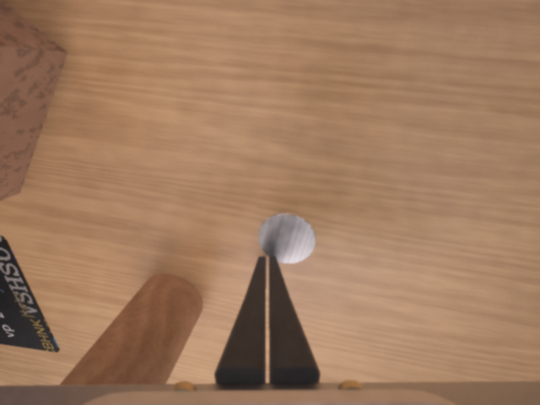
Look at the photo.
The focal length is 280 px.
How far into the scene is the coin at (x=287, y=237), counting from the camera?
Approximately 112 mm.
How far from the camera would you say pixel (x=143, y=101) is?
Approximately 100 mm.
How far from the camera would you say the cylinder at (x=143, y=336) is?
Approximately 102 mm.
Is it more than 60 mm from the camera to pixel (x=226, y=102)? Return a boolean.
True
